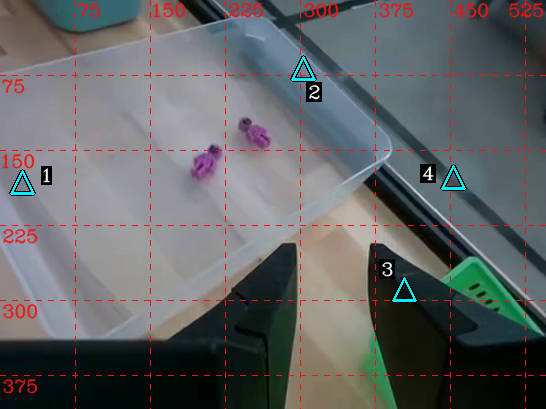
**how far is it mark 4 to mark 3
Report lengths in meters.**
1.695 m

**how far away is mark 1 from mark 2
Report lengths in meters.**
0.238 m

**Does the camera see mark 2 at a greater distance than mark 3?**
yes

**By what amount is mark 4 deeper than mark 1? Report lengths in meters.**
1.297 m

